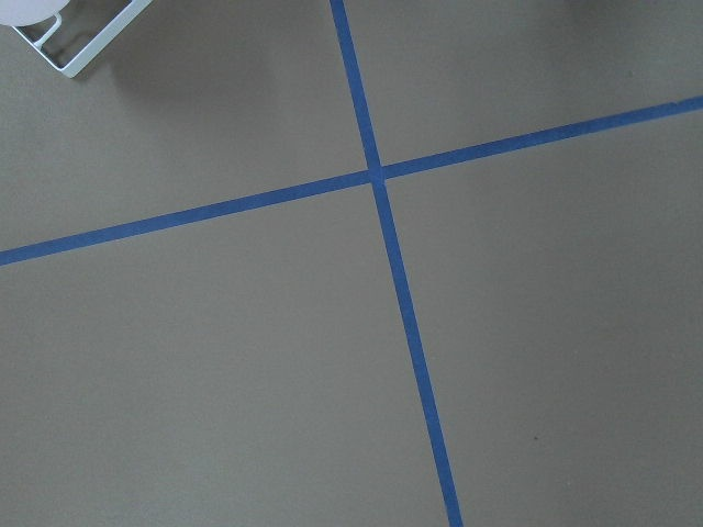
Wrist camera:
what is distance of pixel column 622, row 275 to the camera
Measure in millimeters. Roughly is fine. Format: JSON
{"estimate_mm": 381}
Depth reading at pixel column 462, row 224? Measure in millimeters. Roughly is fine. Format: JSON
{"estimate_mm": 379}
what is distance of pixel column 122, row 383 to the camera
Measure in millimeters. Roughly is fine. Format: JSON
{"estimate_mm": 373}
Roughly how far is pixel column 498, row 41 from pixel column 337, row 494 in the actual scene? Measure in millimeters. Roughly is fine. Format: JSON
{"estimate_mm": 356}
